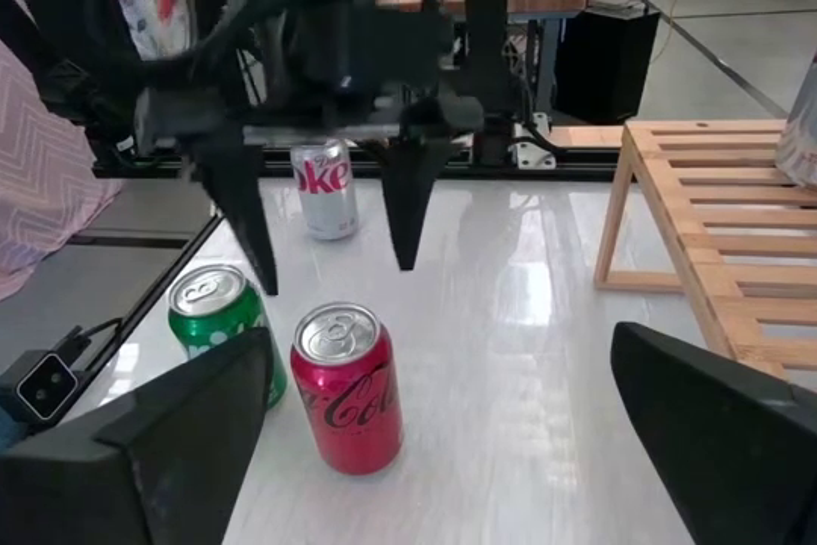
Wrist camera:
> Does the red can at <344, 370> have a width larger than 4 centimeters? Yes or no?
yes
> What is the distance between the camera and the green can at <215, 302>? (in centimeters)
It's roughly 34 centimeters from the lens.
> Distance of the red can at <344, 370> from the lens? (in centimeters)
The red can at <344, 370> sits about 29 centimeters away.
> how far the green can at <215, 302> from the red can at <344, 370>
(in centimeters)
It's about 11 centimeters.
